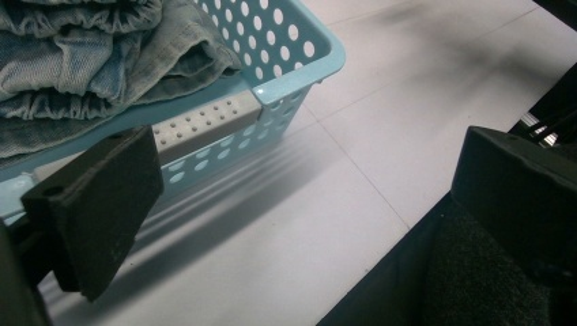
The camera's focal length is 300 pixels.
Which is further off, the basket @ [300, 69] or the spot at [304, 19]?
The spot at [304, 19]

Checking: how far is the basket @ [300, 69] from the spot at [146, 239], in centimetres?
11.9 cm

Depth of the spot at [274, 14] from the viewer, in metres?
0.179 m

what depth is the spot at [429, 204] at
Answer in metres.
0.226 m

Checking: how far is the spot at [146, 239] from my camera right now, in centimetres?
15.7 cm

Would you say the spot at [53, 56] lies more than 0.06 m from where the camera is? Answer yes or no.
Yes

